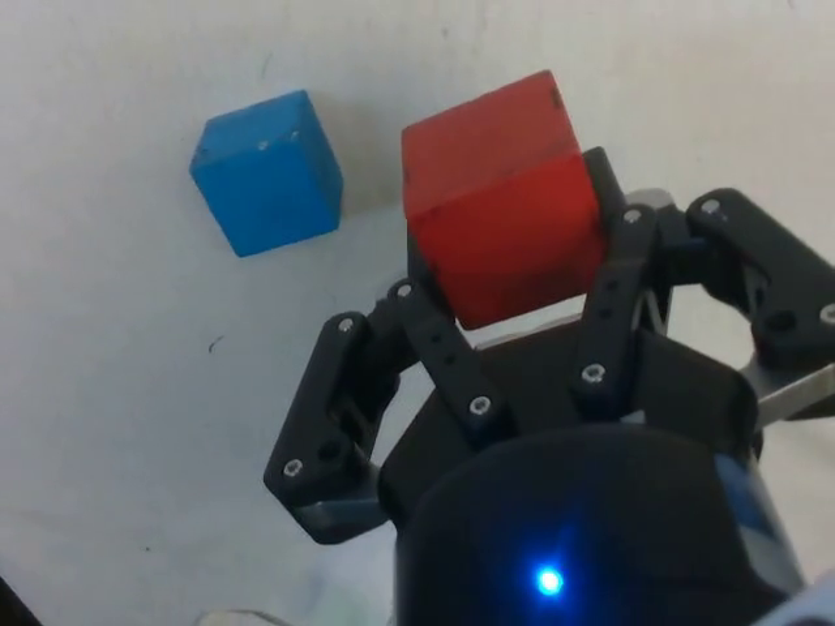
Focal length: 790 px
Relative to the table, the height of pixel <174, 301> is 0.000 m.
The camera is 0.355 m above the table.
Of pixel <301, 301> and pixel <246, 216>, pixel <301, 301> is lower.
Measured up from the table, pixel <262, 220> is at 0.050 m.
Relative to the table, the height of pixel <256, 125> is 0.025 m.
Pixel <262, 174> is 0.050 m above the table.
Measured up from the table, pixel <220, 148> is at 0.038 m.
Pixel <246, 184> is 0.050 m above the table.
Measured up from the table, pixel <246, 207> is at 0.050 m.
